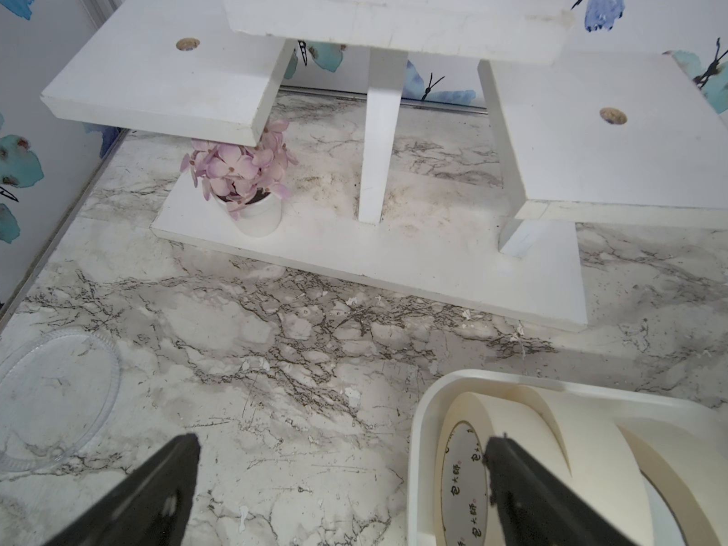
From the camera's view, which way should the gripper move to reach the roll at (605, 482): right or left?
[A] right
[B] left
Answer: A
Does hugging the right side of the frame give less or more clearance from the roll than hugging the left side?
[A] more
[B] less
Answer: B
